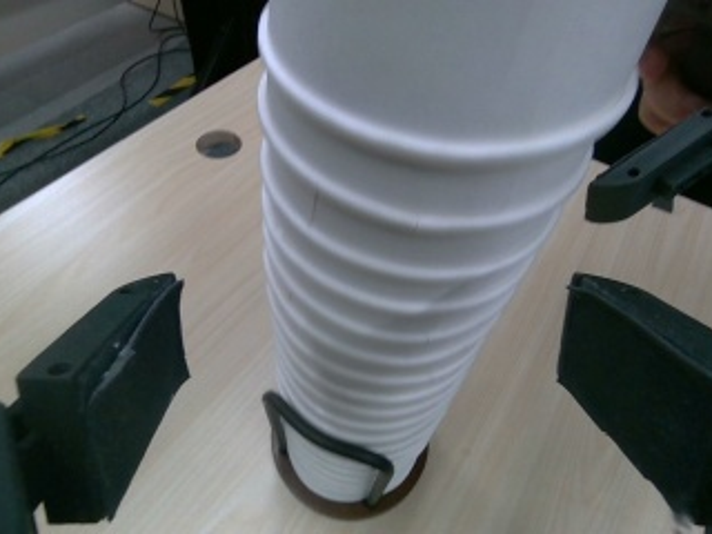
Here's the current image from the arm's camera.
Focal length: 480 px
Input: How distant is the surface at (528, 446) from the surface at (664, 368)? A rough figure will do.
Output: Roughly 12 in.
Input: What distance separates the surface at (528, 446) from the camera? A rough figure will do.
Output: I'd estimate 14 in.
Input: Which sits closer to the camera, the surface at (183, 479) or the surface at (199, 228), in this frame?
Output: The surface at (183, 479) sits closer.
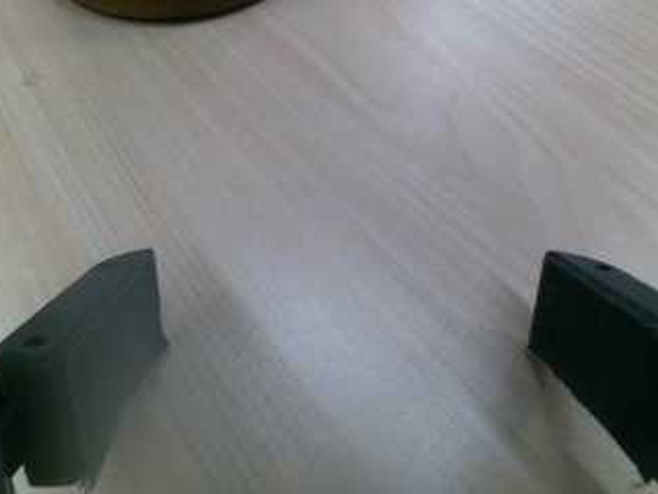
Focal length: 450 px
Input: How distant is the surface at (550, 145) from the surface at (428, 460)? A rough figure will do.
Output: Roughly 4 in.
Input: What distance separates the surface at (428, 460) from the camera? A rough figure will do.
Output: I'd estimate 4 in.
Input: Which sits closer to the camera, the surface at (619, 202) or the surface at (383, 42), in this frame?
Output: The surface at (619, 202) sits closer.
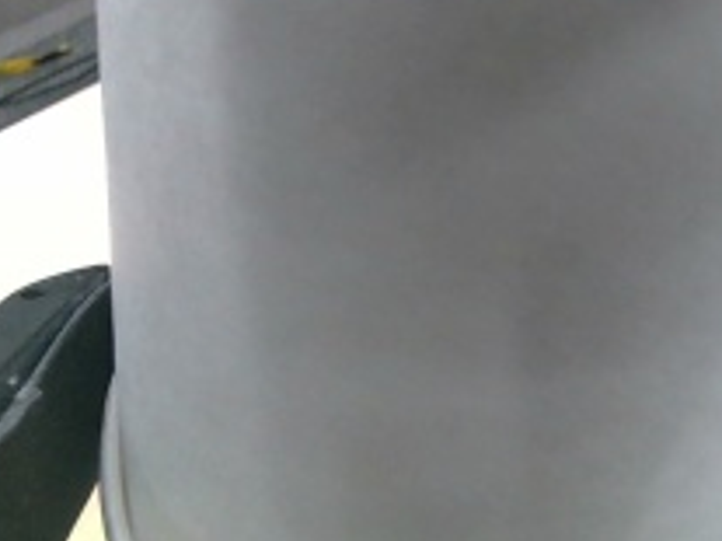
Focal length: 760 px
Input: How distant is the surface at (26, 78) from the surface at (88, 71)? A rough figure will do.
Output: Roughly 5 in.
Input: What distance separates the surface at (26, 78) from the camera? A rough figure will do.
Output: I'd estimate 64 in.
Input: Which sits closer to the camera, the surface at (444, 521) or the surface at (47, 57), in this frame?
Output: The surface at (444, 521) sits closer.
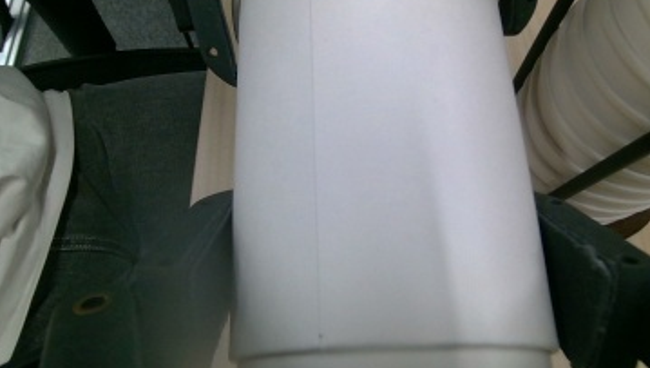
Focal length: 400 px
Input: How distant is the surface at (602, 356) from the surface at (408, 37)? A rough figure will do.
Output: Roughly 3 in.
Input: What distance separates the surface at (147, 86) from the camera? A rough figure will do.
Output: I'd estimate 15 in.
